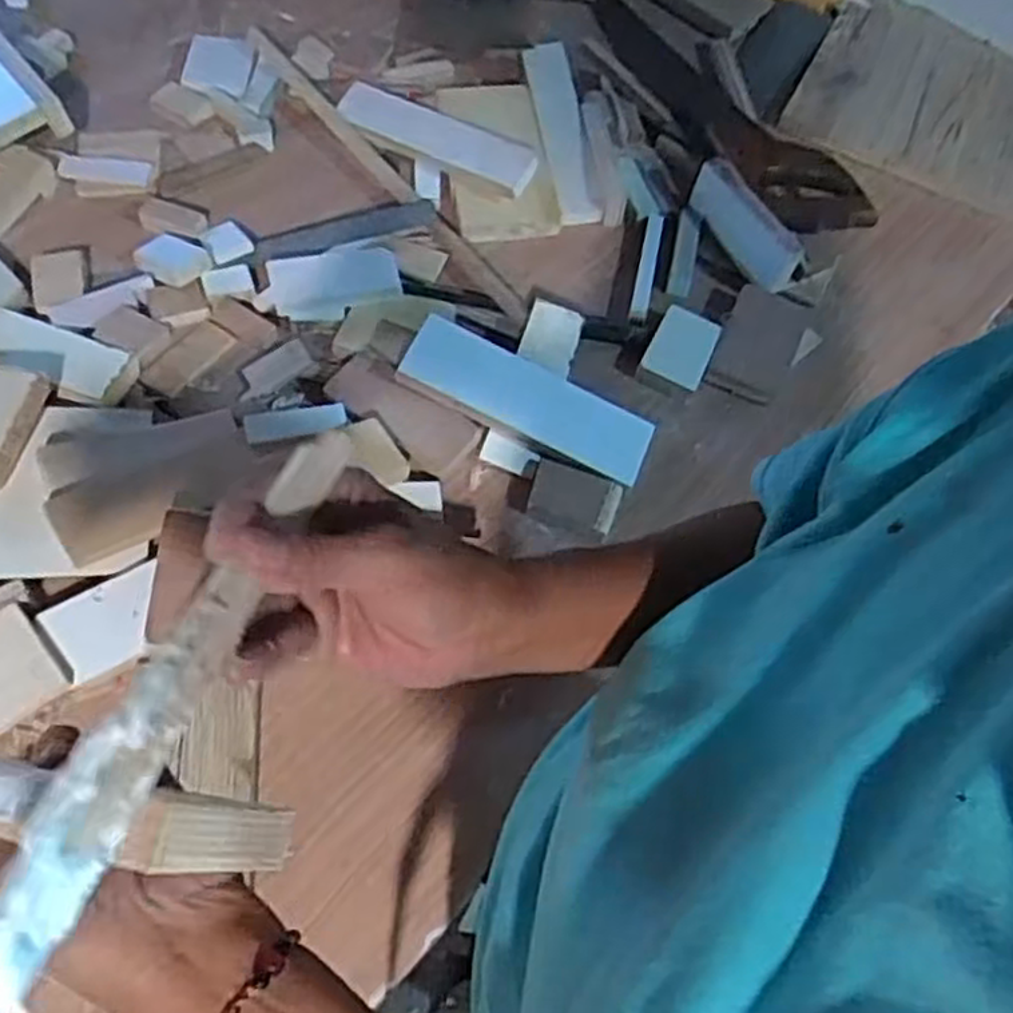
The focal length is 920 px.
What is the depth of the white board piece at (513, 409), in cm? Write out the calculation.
Opposite edges: (408, 346), (643, 465)
True size ≈ 20.3 cm
Apparent size = √((643 - 408)² + (465 - 346)²) = 263 px
Depth = focal length × true size / apparent size = 920 × 20.3 / 263 = 71.0 cm
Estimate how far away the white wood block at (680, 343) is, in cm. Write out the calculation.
Opposite edges: (697, 314), (665, 382)
True size ≈ 6.3 cm
Apparent size = √((697 - 665)² + (382 - 314)²) = 75 px
Depth = focal length × true size / apparent size = 920 × 6.3 / 75 = 77.3 cm
